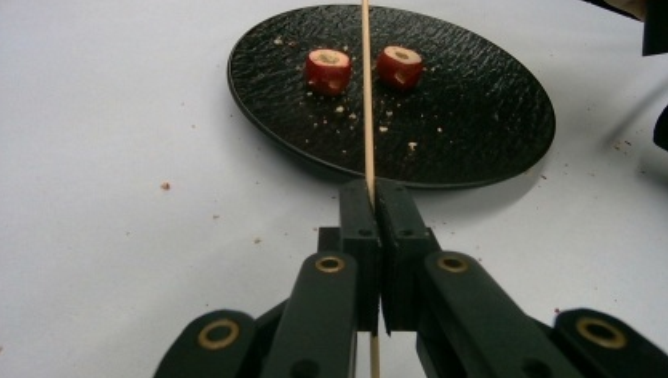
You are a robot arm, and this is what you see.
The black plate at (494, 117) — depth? 221 millimeters
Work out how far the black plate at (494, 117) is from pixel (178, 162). 191 millimeters
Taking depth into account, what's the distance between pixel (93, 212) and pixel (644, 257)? 268 millimeters
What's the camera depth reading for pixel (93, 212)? 158 millimeters
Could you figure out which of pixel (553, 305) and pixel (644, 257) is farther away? pixel (644, 257)
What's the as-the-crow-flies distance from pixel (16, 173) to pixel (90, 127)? 42 millimeters
